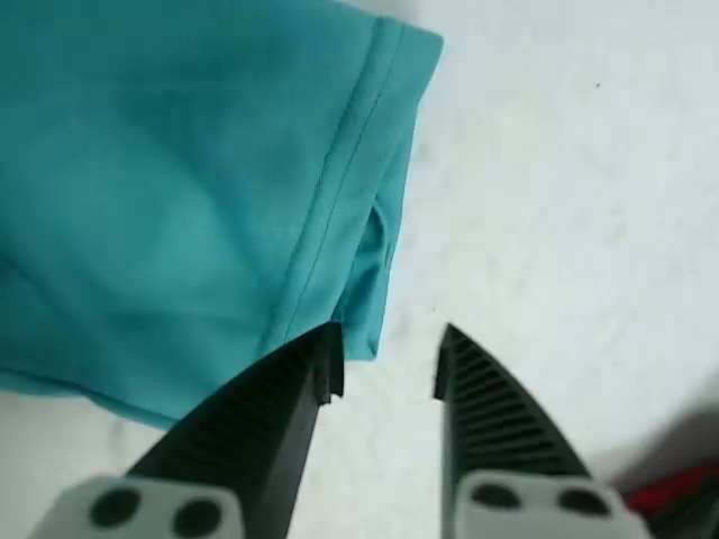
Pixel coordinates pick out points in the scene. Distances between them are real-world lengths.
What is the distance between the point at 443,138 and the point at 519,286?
0.065m

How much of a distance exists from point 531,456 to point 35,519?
0.225 meters

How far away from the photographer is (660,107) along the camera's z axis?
0.593ft

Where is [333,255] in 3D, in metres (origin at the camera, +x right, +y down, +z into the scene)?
(-0.014, -0.005, 0.183)

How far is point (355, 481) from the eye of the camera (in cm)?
21.7

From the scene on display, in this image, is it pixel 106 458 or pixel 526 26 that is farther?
pixel 106 458

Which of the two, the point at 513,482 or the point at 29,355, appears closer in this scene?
the point at 513,482

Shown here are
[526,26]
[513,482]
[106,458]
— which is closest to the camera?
[513,482]

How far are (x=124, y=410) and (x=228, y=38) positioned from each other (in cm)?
14.3

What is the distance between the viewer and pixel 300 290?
0.606 feet

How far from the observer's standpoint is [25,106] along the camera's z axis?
0.165 meters

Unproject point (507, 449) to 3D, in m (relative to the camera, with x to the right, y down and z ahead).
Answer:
(0.023, 0.031, 0.087)

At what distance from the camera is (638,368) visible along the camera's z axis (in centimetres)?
21.0

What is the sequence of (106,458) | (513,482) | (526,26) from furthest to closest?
(106,458), (526,26), (513,482)

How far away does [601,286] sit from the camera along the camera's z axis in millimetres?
199

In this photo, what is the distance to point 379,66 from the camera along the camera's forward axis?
0.165 m

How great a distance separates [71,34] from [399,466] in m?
0.199

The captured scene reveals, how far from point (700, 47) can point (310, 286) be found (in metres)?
0.160

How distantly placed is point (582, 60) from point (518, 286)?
0.083m

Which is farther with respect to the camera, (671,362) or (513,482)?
(671,362)

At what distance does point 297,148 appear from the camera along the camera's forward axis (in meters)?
0.172

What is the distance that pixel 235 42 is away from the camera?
162 millimetres

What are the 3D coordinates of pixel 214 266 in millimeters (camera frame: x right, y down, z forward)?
(-56, -1, 181)
